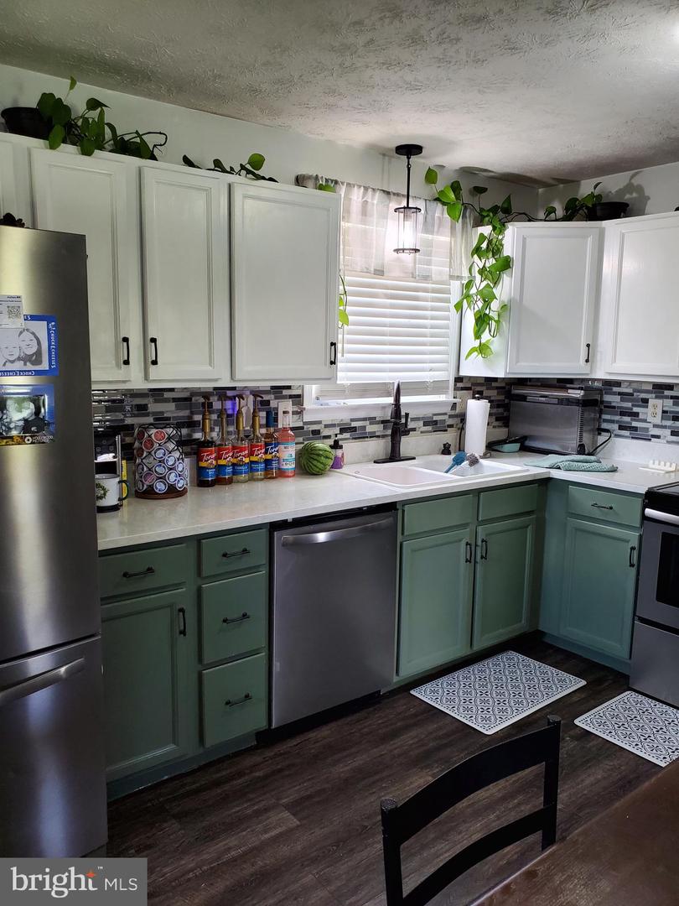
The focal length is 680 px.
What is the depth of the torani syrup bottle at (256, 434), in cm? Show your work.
Edge pixels: (256, 397), (256, 479)
Real size ≈ 36.0 cm
Apparent size = 479 − 397 = 82 px
Distance = focal length × real size / apparent size = 680 × 36.0 / 82 = 298.5 cm
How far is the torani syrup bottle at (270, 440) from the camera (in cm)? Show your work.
Edge pixels: (270, 409), (272, 478)
Real size ≈ 30.9 cm
Apparent size = √((272 − 270)² + (478 − 409)²) = 69 px
Distance = focal length × real size / apparent size = 680 × 30.9 / 69 = 304.5 cm
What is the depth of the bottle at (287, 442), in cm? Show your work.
Edge pixels: (285, 406), (288, 478)
Real size ≈ 32.0 cm
Apparent size = √((288 − 285)² + (478 − 406)²) = 72 px
Distance = focal length × real size / apparent size = 680 × 32.0 / 72 = 302.2 cm
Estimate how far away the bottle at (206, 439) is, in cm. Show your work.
Edge pixels: (206, 396), (206, 487)
Real size ≈ 37.3 cm
Apparent size = 487 − 396 = 91 px
Distance = focal length × real size / apparent size = 680 × 37.3 / 91 = 278.7 cm
